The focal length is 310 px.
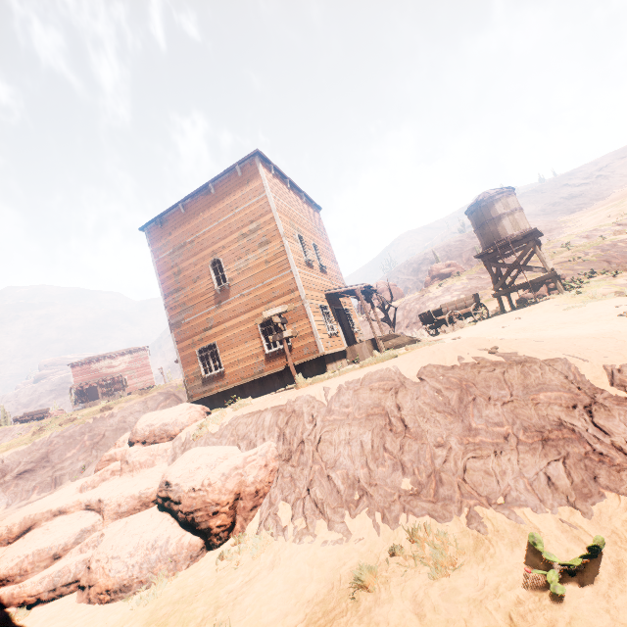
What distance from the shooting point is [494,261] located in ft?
61.3

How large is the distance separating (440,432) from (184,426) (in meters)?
8.91

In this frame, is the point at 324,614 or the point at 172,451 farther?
the point at 172,451

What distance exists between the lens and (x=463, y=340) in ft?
24.7

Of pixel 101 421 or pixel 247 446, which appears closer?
pixel 247 446

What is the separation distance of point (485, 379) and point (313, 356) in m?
8.47

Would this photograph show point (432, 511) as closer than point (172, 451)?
Yes

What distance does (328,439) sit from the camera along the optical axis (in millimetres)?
6930

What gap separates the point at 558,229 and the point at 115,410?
230 ft

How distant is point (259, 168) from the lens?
1516 cm

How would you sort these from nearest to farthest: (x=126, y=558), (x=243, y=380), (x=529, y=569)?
(x=529, y=569) < (x=126, y=558) < (x=243, y=380)

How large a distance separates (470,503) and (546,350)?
3359mm

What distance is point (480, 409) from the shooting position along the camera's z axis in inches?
217

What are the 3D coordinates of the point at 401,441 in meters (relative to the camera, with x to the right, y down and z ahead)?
(1.66, 2.42, 5.94)

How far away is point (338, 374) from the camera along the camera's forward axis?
9.67 m

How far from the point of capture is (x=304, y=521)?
231 inches

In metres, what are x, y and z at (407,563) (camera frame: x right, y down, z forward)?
(1.27, 3.40, 4.26)

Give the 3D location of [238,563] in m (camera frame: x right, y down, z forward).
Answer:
(-1.35, 4.52, 5.66)

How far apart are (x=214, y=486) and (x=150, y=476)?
3.80 metres

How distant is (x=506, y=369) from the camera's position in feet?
19.3

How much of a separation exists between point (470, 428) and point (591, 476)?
5.24 ft

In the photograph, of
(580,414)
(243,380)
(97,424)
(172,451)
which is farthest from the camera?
(97,424)

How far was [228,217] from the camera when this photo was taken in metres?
15.8
